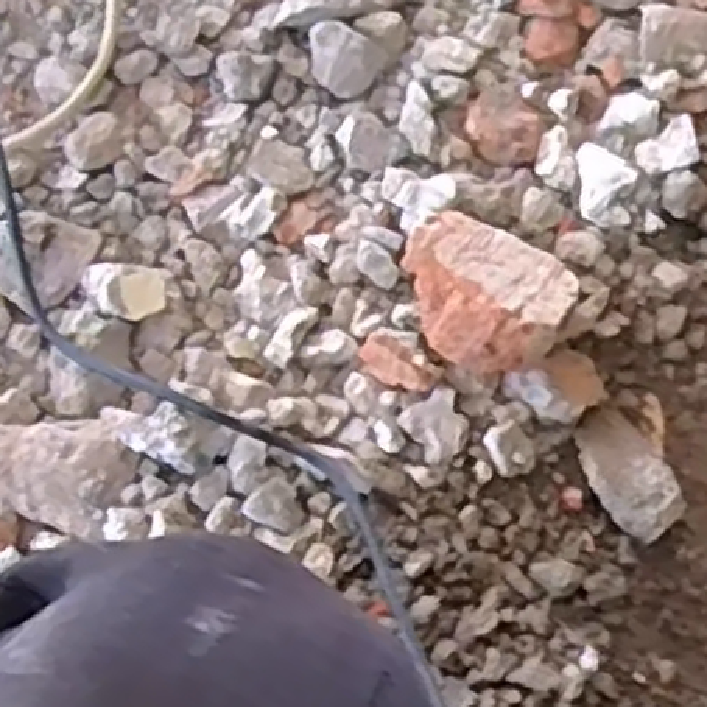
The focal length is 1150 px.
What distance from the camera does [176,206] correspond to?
2.285 feet

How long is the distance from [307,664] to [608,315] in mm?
447

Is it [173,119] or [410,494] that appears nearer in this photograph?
[410,494]

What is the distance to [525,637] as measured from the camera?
23.66 inches

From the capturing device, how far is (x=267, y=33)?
2.402ft

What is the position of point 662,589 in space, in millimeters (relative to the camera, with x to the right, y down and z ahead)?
(171, 130, 657)

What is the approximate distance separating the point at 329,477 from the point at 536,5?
12.95 inches

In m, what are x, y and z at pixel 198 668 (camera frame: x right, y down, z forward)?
(-0.035, 0.071, 0.260)

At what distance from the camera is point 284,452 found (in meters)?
0.635

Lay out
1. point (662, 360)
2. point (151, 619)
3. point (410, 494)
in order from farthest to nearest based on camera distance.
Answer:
point (662, 360)
point (410, 494)
point (151, 619)

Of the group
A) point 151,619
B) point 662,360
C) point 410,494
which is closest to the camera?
point 151,619

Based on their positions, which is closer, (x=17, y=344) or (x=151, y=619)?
(x=151, y=619)

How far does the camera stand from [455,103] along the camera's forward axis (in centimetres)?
72.1

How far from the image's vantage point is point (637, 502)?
641 mm

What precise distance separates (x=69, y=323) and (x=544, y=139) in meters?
0.304

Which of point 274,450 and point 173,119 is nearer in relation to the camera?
point 274,450

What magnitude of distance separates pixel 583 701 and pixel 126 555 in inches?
14.19

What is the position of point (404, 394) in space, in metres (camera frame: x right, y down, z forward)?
(0.028, 0.023, 0.655)

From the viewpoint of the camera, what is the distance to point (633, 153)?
69.9 cm

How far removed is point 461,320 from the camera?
61.5cm

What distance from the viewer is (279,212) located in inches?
26.88

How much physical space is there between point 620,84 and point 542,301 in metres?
0.190

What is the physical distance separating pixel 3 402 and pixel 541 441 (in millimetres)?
303
